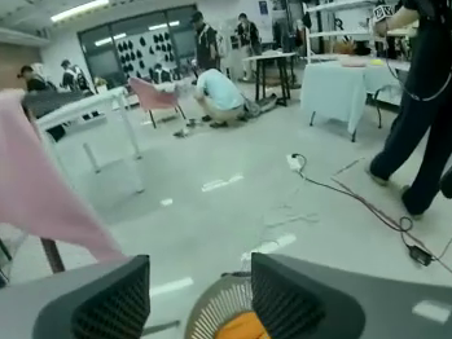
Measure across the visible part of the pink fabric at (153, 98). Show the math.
Actual size ≈ 65.9 cm
Endpoints: (134, 91), (174, 107)
Size in the image = sqrt((174 - 134)^2 + (107 - 91)^2) = 43 px
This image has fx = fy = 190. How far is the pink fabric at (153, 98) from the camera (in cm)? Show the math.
Distance = focal length * actual size / size in the image = 190 * 65.9 / 43 = 291.2 cm
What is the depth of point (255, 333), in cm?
52.6
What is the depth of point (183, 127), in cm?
258.8
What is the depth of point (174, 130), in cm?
271.4
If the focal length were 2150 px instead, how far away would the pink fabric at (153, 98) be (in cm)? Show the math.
Distance = focal length * actual size / size in the image = 2150 * 65.9 / 43 = 3295.0 cm
